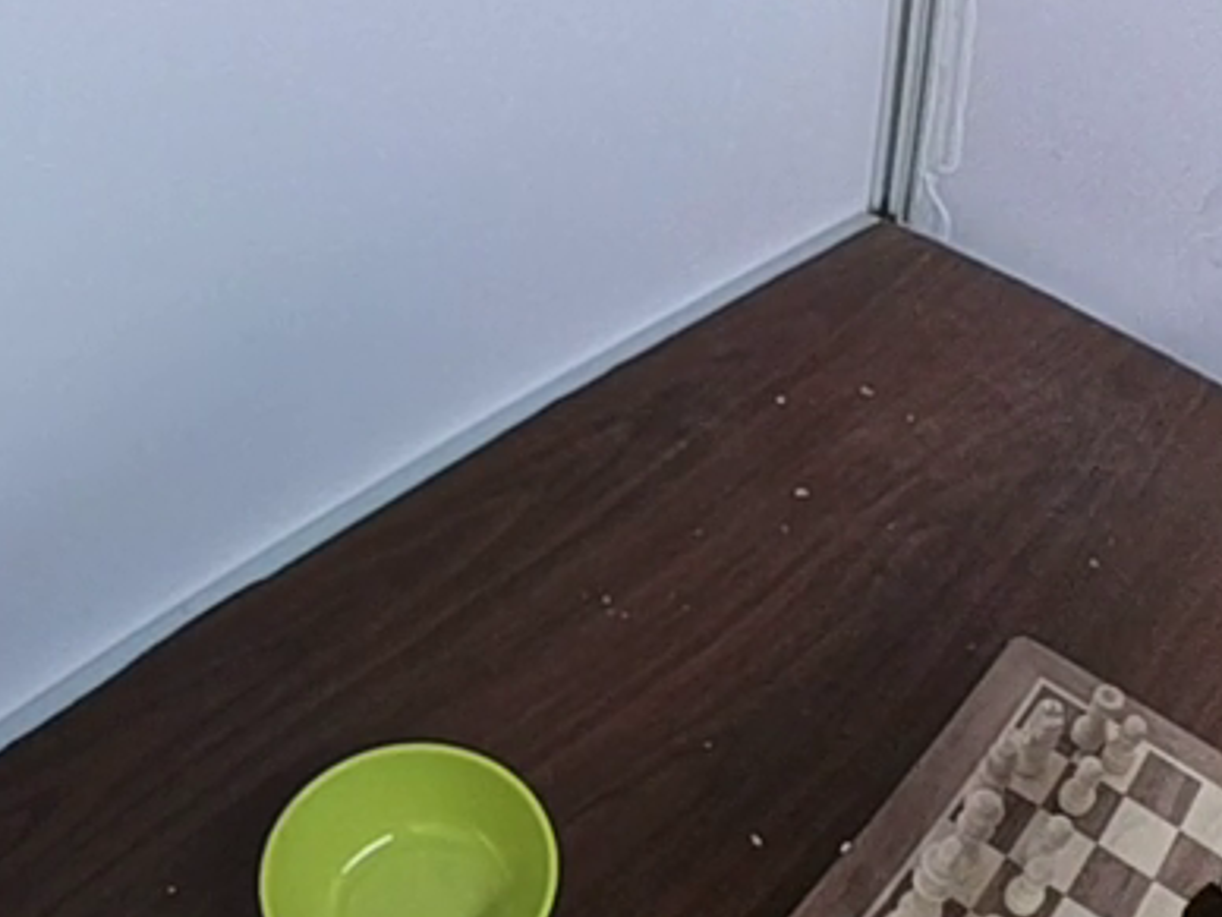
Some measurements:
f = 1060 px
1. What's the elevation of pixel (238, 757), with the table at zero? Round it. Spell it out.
Zero centimetres.
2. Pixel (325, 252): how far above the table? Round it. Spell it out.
Fifteen centimetres.
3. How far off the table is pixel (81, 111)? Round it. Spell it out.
Twenty-six centimetres.
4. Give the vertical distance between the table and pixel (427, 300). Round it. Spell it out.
Nine centimetres.
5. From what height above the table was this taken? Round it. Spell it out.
Forty centimetres.
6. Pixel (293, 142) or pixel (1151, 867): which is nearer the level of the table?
Pixel (1151, 867).
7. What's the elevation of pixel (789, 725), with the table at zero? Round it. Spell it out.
Zero centimetres.
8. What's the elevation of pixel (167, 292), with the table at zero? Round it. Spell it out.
Sixteen centimetres.
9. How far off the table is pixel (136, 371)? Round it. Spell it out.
Thirteen centimetres.
